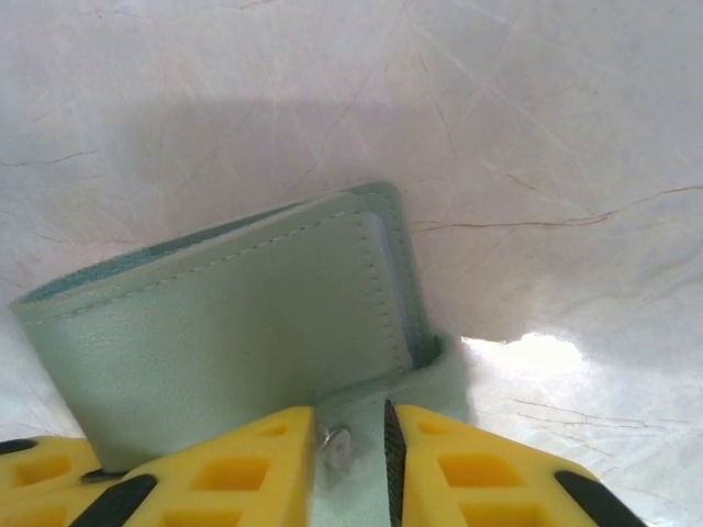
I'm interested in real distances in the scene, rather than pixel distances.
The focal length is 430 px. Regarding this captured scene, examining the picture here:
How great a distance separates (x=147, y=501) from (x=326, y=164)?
0.074 metres

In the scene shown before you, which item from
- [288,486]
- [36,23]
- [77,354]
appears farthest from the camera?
[36,23]

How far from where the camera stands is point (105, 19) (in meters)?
0.102

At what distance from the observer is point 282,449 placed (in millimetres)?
70

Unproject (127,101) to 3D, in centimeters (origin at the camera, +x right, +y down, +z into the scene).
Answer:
(-5.6, -4.2, 10.9)

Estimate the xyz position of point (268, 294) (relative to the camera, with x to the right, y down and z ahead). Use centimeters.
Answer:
(-1.6, 0.6, 8.9)

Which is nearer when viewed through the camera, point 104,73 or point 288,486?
point 288,486

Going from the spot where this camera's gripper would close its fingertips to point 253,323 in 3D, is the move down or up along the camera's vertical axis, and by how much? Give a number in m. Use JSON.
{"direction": "up", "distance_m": 0.023}

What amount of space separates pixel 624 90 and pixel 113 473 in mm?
130

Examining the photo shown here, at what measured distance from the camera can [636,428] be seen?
0.106 m

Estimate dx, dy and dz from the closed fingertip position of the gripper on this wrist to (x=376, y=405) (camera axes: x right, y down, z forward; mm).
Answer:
(5, -3, 6)

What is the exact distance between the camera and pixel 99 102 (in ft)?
0.365

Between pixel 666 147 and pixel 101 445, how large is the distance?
12.9 cm

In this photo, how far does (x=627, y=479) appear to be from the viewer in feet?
0.368

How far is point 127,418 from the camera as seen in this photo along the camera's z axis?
0.290 ft

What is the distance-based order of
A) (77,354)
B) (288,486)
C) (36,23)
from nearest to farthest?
(288,486) → (77,354) → (36,23)

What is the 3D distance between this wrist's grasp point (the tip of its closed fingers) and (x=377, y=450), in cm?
1.4

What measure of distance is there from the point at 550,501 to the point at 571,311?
55 mm

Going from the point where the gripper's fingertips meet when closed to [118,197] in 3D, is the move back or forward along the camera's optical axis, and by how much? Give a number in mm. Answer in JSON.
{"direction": "forward", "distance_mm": 28}

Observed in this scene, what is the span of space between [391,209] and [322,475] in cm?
6.3

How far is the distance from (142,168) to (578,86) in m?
0.105

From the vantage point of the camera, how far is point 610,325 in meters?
0.098

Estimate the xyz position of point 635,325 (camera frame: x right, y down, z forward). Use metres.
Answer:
(0.066, 0.014, 0.097)

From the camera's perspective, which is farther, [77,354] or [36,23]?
[36,23]

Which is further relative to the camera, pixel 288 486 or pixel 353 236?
pixel 353 236

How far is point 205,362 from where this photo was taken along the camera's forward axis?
8.9cm

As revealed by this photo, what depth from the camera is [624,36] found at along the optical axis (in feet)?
0.257
